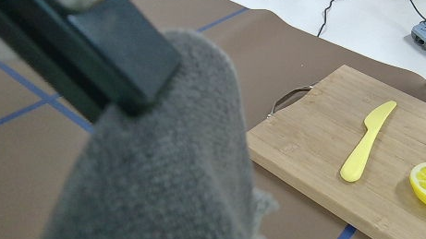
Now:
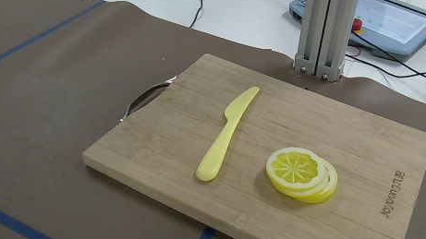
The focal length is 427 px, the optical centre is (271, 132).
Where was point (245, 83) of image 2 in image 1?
[382, 96]
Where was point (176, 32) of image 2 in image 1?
[313, 43]
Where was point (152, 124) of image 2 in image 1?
[297, 122]
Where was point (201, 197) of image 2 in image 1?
[345, 195]
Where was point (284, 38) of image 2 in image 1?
[405, 60]
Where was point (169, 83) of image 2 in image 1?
[310, 88]
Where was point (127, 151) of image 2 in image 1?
[276, 144]
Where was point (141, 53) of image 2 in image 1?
[282, 57]
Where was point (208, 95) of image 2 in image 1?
[347, 103]
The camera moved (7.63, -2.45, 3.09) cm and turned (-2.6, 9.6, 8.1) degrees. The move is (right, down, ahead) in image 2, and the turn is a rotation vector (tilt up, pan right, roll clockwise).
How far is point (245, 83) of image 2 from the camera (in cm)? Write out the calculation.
Match in image 1: (382, 96)
Lens distortion: small
Corrected for the turn = (382, 96) rotated by (2.6, -9.6, -8.1) degrees = (301, 68)
Disparity in x = 301 − 245 = 56 px
Pixels from centre = 301 − 271 = 30 px
Depth = (focal length × move right − pixels from centre × move ahead) ÷ disparity = (427 × 7.63 − 30 × 3.09) ÷ 56 = (3258.01 − 92.7) ÷ 56 = 3165.31 ÷ 56 = 56.5 cm
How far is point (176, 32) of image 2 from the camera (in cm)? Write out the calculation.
Match in image 1: (313, 43)
Lens distortion: small
Corrected for the turn = (313, 43) rotated by (2.6, -9.6, -8.1) degrees = (227, 23)
Disparity in x = 227 − 176 = 51 px
Pixels from centre = 227 − 271 = -44 px
Depth = (focal length × move right − pixels from centre × move ahead) ÷ disparity = (427 × 7.63 − (-44) × 3.09) ÷ 51 = (3258.01 − (-135.96)) ÷ 51 = 3393.97 ÷ 51 = 66.5 cm
